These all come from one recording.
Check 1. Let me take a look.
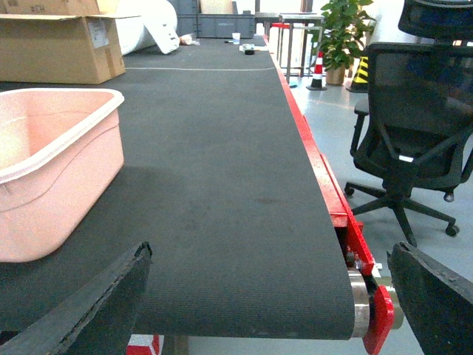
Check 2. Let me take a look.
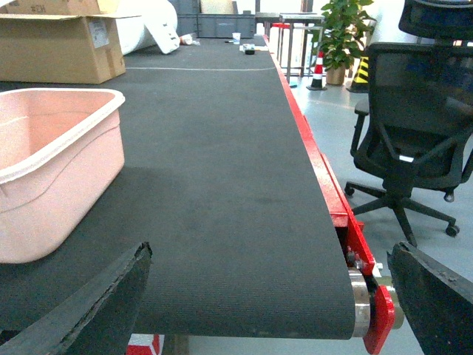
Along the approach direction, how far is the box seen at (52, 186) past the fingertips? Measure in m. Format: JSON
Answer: {"result_m": 0.227}
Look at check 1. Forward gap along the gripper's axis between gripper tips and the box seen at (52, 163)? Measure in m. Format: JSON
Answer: {"result_m": 0.234}
